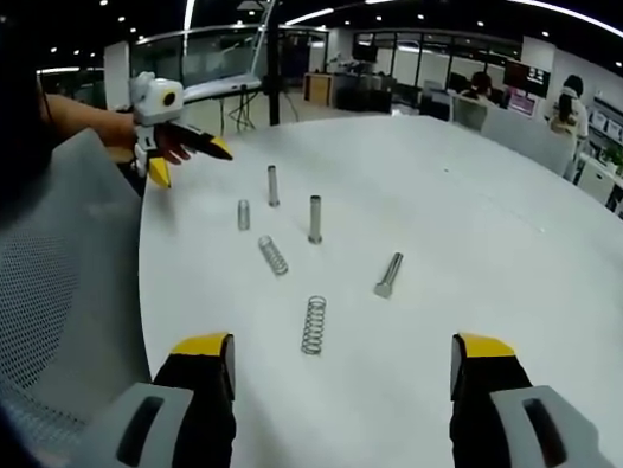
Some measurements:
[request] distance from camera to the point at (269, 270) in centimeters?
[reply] Approx. 26.3 centimetres
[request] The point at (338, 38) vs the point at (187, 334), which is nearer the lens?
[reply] The point at (187, 334)
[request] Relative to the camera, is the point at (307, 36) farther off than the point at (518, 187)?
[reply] Yep
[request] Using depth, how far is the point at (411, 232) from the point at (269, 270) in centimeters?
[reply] Approx. 19.0 centimetres
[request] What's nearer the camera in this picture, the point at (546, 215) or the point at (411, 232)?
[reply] The point at (411, 232)
